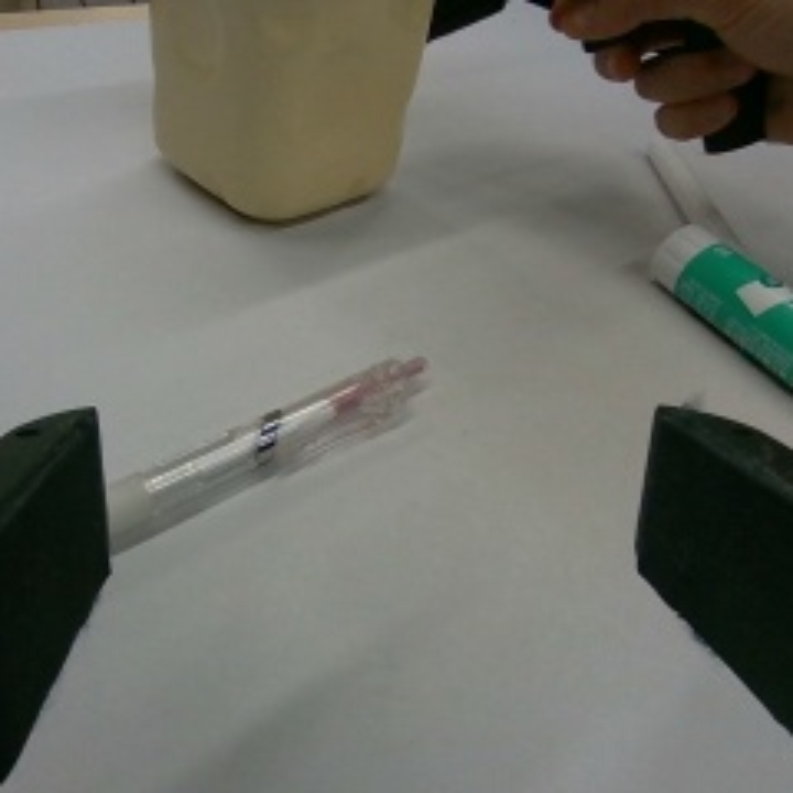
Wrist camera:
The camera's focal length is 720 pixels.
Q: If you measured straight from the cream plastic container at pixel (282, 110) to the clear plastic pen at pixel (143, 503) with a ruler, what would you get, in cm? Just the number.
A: 14.6
